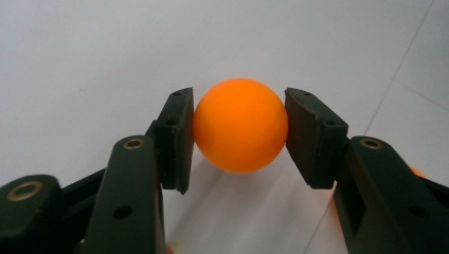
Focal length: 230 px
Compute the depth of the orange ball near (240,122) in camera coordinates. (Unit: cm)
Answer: 8.9cm
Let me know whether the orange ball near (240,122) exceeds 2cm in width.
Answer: yep
